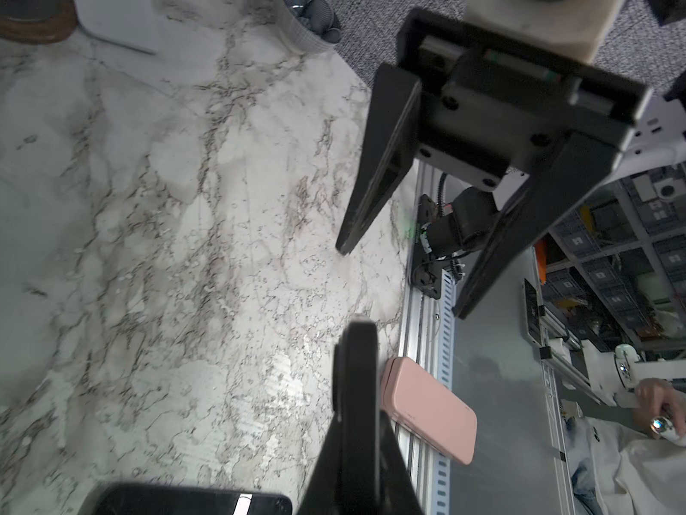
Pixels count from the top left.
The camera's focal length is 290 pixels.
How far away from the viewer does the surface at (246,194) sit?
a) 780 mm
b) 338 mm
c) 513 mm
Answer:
b
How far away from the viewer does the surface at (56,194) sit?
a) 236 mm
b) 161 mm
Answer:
a
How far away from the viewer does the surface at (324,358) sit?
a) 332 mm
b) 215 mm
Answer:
a
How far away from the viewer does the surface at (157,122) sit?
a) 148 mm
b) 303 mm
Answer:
b
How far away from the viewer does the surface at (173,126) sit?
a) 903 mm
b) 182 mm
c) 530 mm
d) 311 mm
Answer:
d
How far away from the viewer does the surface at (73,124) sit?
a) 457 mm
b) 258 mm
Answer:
b
